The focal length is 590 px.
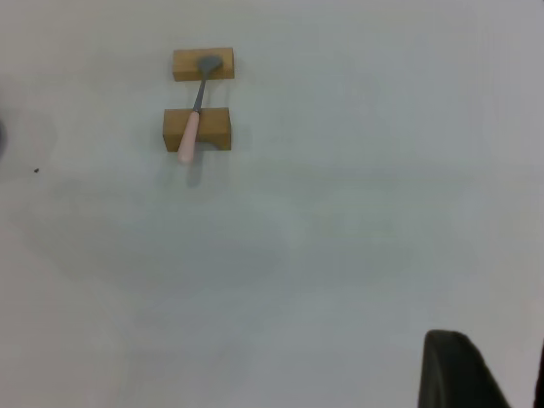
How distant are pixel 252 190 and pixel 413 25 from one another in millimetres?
267

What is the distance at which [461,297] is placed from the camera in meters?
0.492

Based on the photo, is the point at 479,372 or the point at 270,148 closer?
the point at 479,372

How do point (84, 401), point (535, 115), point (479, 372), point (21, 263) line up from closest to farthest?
point (479, 372), point (84, 401), point (21, 263), point (535, 115)

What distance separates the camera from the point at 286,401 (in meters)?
0.450

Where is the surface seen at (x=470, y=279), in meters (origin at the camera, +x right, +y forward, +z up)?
(0.166, 0.500, -0.064)

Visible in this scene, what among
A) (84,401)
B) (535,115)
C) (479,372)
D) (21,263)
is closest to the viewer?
(479,372)

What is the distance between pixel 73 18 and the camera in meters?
0.652

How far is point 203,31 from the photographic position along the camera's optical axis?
0.642 meters

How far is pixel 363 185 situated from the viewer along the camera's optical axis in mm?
546

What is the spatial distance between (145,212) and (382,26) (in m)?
0.326

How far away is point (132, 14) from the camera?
0.655m

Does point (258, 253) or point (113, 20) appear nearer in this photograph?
point (258, 253)

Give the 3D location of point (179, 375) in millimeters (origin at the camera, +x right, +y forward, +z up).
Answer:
(-72, 461, -134)

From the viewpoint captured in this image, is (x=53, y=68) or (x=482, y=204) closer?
(x=482, y=204)

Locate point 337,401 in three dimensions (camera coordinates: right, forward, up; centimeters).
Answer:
(5.0, 45.1, -15.0)

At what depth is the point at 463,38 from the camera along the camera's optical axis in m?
0.637

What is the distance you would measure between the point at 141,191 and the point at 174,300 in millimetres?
113

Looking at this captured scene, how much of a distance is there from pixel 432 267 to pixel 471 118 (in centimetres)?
16.9

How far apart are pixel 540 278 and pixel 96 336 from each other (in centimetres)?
36.8

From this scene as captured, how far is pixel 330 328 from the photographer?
0.479m

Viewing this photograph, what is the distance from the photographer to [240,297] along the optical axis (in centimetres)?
49.3

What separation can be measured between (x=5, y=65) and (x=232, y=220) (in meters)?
0.301
